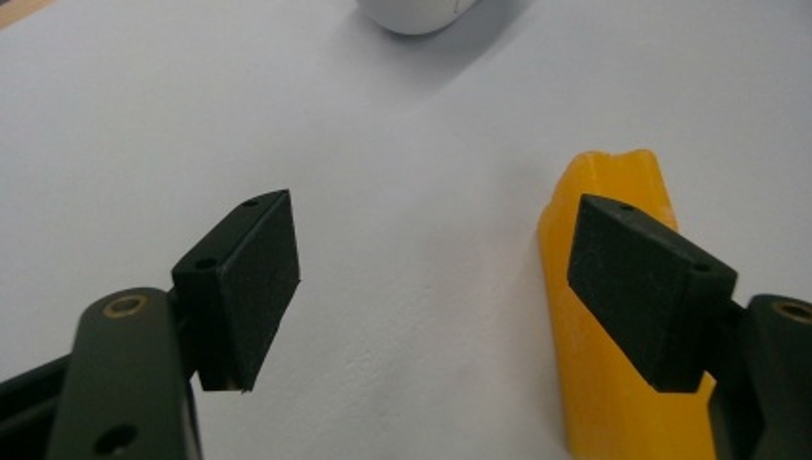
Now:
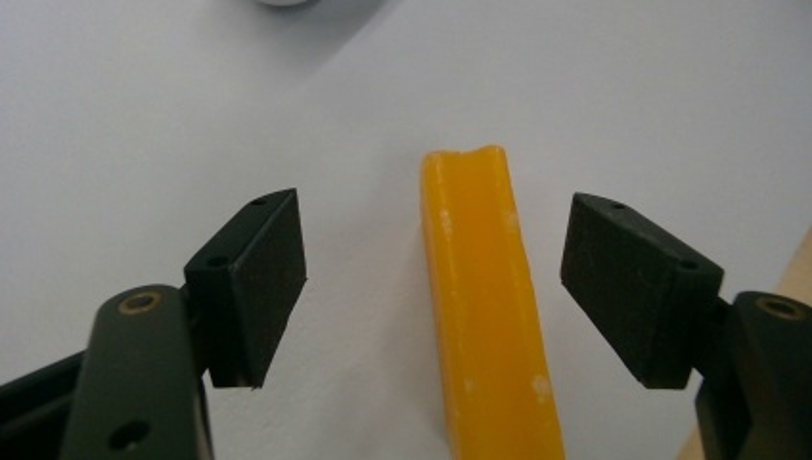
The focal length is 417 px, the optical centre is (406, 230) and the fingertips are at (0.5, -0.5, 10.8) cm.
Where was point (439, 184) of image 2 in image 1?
[593, 180]
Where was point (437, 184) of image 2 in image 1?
[591, 180]
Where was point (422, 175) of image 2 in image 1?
[570, 174]
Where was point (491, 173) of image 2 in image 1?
[643, 173]
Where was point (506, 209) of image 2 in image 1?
[660, 205]
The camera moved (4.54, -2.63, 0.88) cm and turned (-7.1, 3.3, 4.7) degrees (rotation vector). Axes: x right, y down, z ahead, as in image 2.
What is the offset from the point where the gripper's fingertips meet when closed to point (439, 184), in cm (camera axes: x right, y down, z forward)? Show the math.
Same point in image 1: (593, 180)
Lens distortion: small
Corrected for the turn = (593, 180) rotated by (7.1, -3.3, -4.7) degrees = (562, 114)
Parallax in x = 562 - 439 = 123 px
Pixels from centre = 562 - 406 = 156 px
Depth = (focal length · move right - pixels from centre · move ahead) / parallax = (417 · 4.54 - 156 · 0.88) / 123 = (1893.18 - 137.28) / 123 = 1755.9 / 123 = 14.3 cm
Right of the camera = (x - centre x) · depth / focal length = (439 - 406) · 14.3 / 417 = 1.1 cm
Down from the camera = (y - centre y) · depth / focal length = (184 - 230) · 14.3 / 417 = -1.6 cm
From the fingertips = (right, down, depth) - fingertips = (1.1, -1.6, 14.3) - (0.5, -0.5, 10.8) = (0.6, -1.1, 3.5) cm
Between the fingers? no
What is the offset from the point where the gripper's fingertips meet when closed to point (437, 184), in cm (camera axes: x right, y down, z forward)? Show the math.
Same point in image 1: (591, 180)
Lens distortion: small
Corrected for the turn = (591, 180) rotated by (7.1, -3.3, -4.7) degrees = (560, 114)
Parallax in x = 560 - 437 = 123 px
Pixels from centre = 560 - 406 = 154 px
Depth = (focal length · move right - pixels from centre · move ahead) / parallax = (417 · 4.54 - 154 · 0.88) / 123 = (1893.18 - 135.52) / 123 = 1757.66 / 123 = 14.3 cm
Right of the camera = (x - centre x) · depth / focal length = (437 - 406) · 14.3 / 417 = 1.1 cm
Down from the camera = (y - centre y) · depth / focal length = (184 - 230) · 14.3 / 417 = -1.6 cm
From the fingertips = (right, down, depth) - fingertips = (1.1, -1.6, 14.3) - (0.5, -0.5, 10.8) = (0.6, -1.1, 3.5) cm
Between the fingers? no
